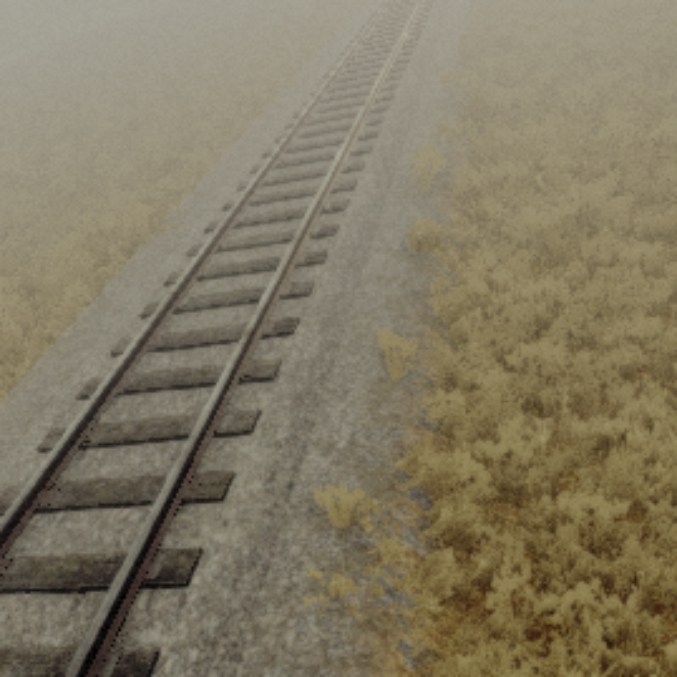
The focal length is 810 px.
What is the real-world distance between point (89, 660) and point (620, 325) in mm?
6633

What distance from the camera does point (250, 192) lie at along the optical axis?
15.5m

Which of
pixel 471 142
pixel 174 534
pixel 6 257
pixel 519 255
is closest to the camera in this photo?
pixel 174 534

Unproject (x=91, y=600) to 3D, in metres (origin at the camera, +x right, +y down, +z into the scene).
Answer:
(-2.04, 2.16, 6.36)

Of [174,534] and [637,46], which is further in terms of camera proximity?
[637,46]

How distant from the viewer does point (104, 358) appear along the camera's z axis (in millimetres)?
10591

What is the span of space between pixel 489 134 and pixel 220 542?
42.3 feet

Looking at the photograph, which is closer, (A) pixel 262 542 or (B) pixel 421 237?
(A) pixel 262 542

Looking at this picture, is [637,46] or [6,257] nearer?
[6,257]

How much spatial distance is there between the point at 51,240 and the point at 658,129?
12007mm

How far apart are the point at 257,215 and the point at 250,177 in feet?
9.08

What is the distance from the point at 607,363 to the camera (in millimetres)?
8771

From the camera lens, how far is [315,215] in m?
13.7

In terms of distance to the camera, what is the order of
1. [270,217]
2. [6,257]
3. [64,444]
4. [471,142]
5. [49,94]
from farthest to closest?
[49,94] > [471,142] > [6,257] > [270,217] > [64,444]

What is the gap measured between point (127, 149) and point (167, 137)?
1155mm

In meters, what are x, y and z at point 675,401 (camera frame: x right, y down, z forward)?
(3.37, 0.67, 8.12)

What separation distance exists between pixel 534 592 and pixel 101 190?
16.8 metres

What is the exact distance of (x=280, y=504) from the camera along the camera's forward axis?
7.22m

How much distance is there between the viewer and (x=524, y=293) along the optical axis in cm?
1026

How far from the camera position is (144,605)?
243 inches

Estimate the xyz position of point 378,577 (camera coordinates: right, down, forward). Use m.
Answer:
(0.32, 1.93, 6.25)
